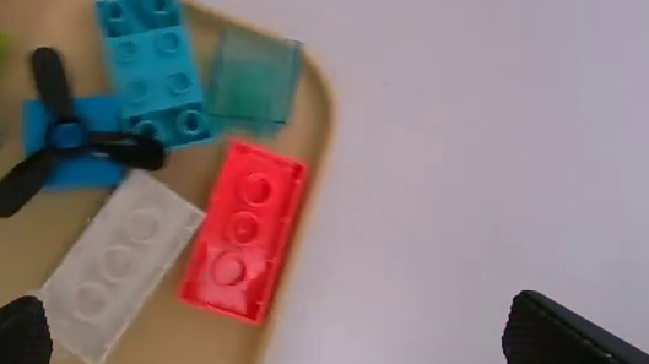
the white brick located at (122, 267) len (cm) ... 6.5
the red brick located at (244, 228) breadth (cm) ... 3.4
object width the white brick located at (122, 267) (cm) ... 3.3
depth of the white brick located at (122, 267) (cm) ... 17.3
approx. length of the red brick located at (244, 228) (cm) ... 6.4
